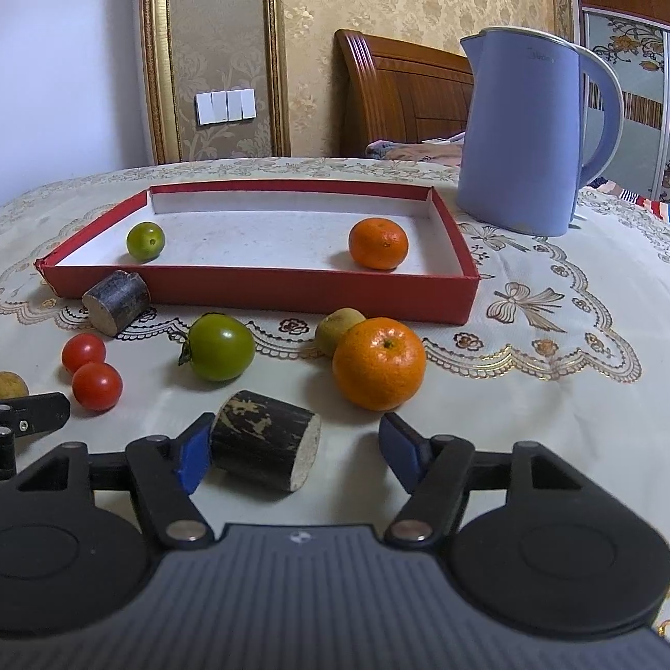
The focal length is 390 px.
If the photo is trimmed a little at a time from the top, which of the blue-purple jug or the green fruit located at (219, 347) gets cut off first?
=> the blue-purple jug
Considering only the green fruit located at (219, 347) and the blue-purple jug, is the green fruit located at (219, 347) in the foreground or the background?
=> the foreground
To set a sponge in the opposite half of the image from the blue-purple jug, should the robot put it in the left or right half?
=> left
If a cord tied at the lens exactly reached the orange located at (380, 359), would it be too short for the blue-purple jug?
=> yes
Ignoring the half of the frame that the blue-purple jug is missing from, which half remains to look at, right or left?
=> right
In standard image pixel coordinates, would the check x(the orange located at (380, 359)) < x(the green fruit located at (219, 347)) pass?
=> no
